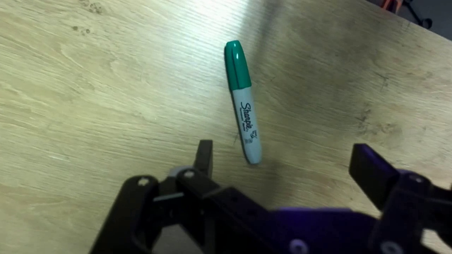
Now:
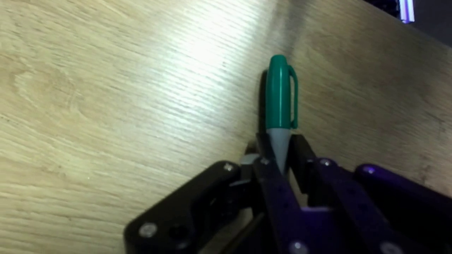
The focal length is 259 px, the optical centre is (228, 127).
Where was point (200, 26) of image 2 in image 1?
[213, 20]
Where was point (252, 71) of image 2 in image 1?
[248, 50]
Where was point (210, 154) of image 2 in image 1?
[221, 105]
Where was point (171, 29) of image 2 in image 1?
[195, 24]
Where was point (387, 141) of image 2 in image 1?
[341, 94]
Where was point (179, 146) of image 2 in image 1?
[203, 100]
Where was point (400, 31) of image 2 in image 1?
[363, 9]
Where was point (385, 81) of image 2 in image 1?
[345, 51]
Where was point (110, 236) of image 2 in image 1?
[169, 149]
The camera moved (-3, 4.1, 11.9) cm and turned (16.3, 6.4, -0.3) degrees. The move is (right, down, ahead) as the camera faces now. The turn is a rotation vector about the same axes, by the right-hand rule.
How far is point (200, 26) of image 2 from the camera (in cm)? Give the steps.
Same point in image 1: (213, 20)
Lens distortion: small
Corrected for the turn = (213, 20) rotated by (-16.3, -6.4, 0.3) degrees = (186, 98)
Shift in y = 98 - 26 = 72 px
Pixels from centre = 98 - 127 = -29 px
Depth = (focal length * move down - pixels from centre * move ahead) / shift = (259 * 4.1 - (-29) * 11.9) / 72 = (1061.9 - (-345.1)) / 72 = 1407 / 72 = 19.5 cm
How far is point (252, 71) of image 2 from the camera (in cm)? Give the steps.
Same point in image 1: (248, 50)
Lens distortion: small
Corrected for the turn = (248, 50) rotated by (-16.3, -6.4, 0.3) degrees = (219, 126)
Shift in y = 126 - 71 = 55 px
Pixels from centre = 126 - 127 = -1 px
Depth = (focal length * move down - pixels from centre * move ahead) / shift = (259 * 4.1 - (-1) * 11.9) / 55 = (1061.9 - (-11.9)) / 55 = 1073.8 / 55 = 19.5 cm
